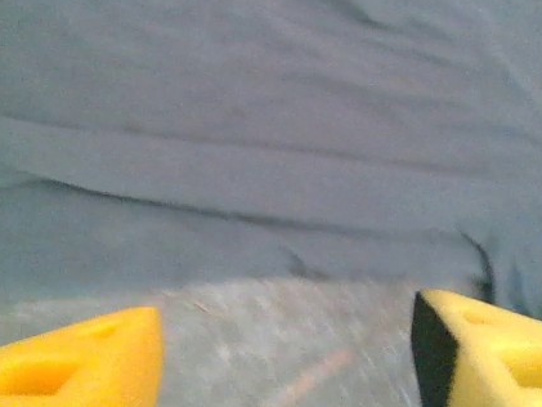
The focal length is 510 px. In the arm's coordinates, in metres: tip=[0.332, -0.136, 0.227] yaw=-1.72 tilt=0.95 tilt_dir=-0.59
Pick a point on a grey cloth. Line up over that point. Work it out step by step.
Grey cloth: at (178, 89)
Spot straight below the gripper: (80, 324)
Gap right in the image ≈ 0.043 m
Gap up in the image ≈ 0.149 m
Image right, in the arm's axes = (cos(yaw), sin(yaw)) = (cos(-1.72), sin(-1.72)) = (-0.149, -0.989)
Image up, in the arm's axes = (-sin(yaw), cos(yaw)) = (0.989, -0.149)
Move = gap right · image right + gap up · image up = 0.043 · (-0.149, -0.989) + 0.149 · (0.989, -0.149) = (0.141, -0.065) m
Target = tip + move = (0.332, -0.136) + (0.141, -0.065) = (0.473, -0.201) m
Length of the move = √(0.141² + (-0.065)²) = 0.155 m
Lined up to begin with (within 0.02 m)? 0.155 ≥ 0.02, so no
